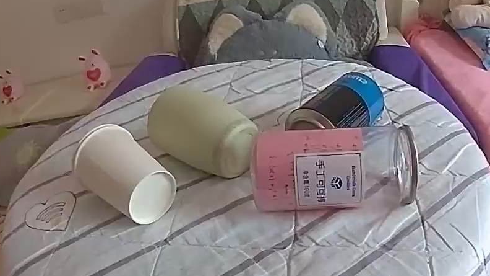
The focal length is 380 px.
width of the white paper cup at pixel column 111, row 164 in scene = 59 millimeters
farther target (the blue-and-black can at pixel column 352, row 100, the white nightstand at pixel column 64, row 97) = the white nightstand
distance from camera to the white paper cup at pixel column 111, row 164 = 328 millimeters
